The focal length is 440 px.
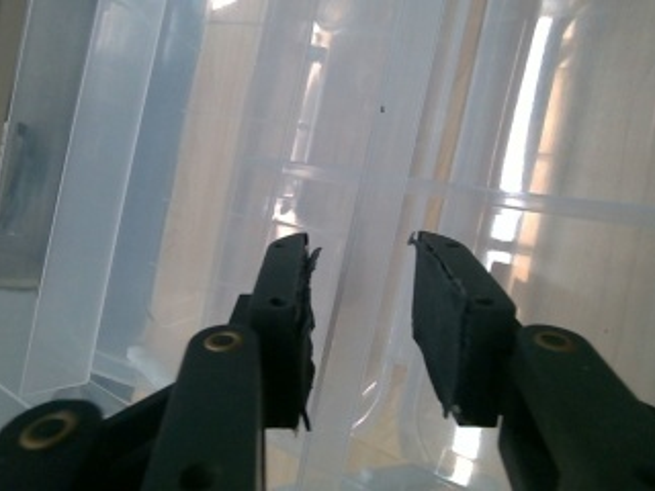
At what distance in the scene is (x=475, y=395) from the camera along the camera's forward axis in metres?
0.078

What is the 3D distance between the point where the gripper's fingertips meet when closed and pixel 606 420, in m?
0.066

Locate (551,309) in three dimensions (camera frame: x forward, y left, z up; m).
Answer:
(0.163, -0.081, -0.023)

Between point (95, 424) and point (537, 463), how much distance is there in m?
0.064

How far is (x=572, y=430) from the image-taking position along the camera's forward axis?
0.175ft

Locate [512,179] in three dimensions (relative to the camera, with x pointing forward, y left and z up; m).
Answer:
(0.173, -0.072, 0.026)

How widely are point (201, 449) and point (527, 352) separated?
0.048 m

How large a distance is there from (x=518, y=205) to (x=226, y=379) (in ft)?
0.470

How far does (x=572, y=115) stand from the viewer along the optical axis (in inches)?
6.57

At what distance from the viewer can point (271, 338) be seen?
81mm

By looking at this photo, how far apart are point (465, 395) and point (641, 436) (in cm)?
2.9

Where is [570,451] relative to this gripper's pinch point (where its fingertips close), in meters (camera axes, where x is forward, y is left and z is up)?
(-0.060, -0.021, -0.018)

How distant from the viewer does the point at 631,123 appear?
0.160m

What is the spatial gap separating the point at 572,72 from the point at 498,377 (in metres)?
0.141

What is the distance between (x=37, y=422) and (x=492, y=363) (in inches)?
2.75

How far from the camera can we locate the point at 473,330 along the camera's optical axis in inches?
2.95

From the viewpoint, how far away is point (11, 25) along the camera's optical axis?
1.038 meters

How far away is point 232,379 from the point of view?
0.064 metres

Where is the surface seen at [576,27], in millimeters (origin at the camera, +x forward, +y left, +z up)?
(168, -94, 82)

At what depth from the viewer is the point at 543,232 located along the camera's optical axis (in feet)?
0.549
